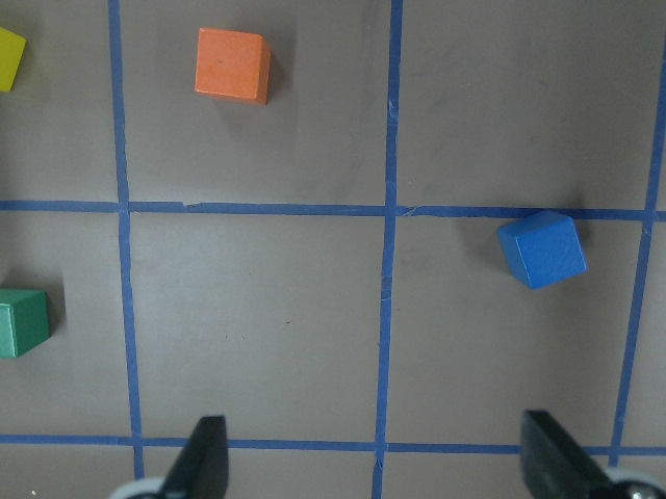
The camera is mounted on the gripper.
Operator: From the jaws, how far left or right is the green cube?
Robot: Left: 0.290 m
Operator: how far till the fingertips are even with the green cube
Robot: Around 0.266 m
